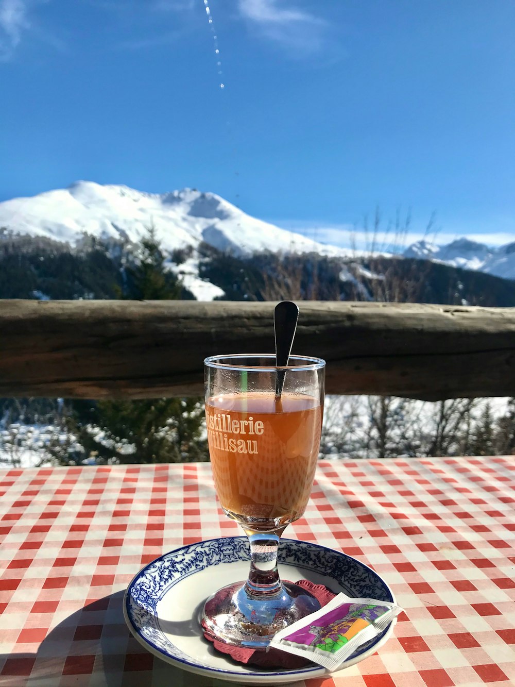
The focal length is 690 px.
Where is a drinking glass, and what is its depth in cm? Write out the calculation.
Pixel: (261, 482)
Opposite edges: (255, 649), (265, 356)
Span in pixels = sqrt((265 - 255)^2 + (649 - 356)^2) = 293 px
True span ≈ 16.1 cm
Depth = focal length * true span / span in pixels = 690 * 16.1 / 293 = 37.9 cm
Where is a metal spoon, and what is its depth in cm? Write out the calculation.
Pixel: (284, 338)
Opposite edges: (277, 400), (287, 301)
Span in pixels = sqrt((287 - 277)^2 + (400 - 301)^2) = 100 px
True span ≈ 5.7 cm
Depth = focal length * true span / span in pixels = 690 * 5.7 / 100 = 39.3 cm
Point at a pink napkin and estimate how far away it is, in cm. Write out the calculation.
Pixel: (273, 653)
Opposite edges: (237, 662), (335, 596)
Span in pixels = sqrt((335 - 237)^2 + (662 - 596)^2) = 118 px
True span ≈ 5.4 cm
Depth = focal length * true span / span in pixels = 690 * 5.4 / 118 = 31.6 cm
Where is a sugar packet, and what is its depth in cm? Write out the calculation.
Pixel: (336, 629)
Opposite edges: (270, 646), (399, 607)
Span in pixels = sqrt((399 - 270)^2 + (646 - 607)^2) = 135 px
True span ≈ 6.4 cm
Depth = focal length * true span / span in pixels = 690 * 6.4 / 135 = 32.7 cm
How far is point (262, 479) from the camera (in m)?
0.380
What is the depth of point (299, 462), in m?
0.388
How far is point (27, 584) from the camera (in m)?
0.401
